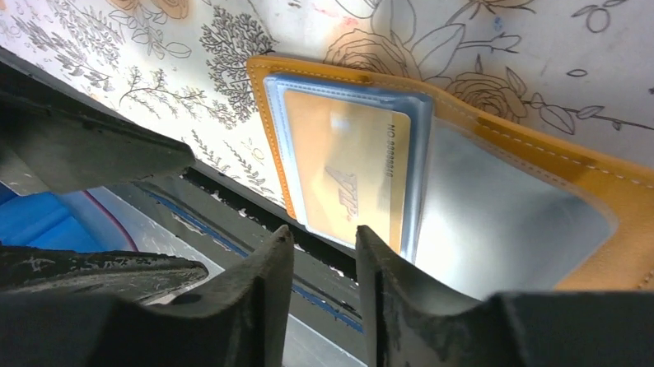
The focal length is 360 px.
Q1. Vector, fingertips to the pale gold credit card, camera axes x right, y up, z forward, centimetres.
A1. (1.0, 4.0, -0.6)

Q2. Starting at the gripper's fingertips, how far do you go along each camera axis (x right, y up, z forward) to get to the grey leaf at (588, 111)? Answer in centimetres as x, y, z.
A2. (7.5, 4.0, -5.0)

